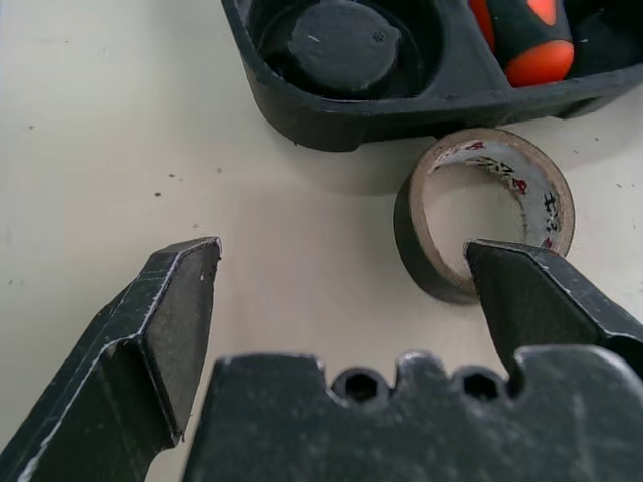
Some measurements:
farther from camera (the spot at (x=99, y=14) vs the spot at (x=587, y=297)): The spot at (x=99, y=14).
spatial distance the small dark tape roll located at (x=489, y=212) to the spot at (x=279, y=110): 74 millimetres.
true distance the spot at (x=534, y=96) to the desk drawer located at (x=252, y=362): Not in this picture.
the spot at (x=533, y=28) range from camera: 120 millimetres.
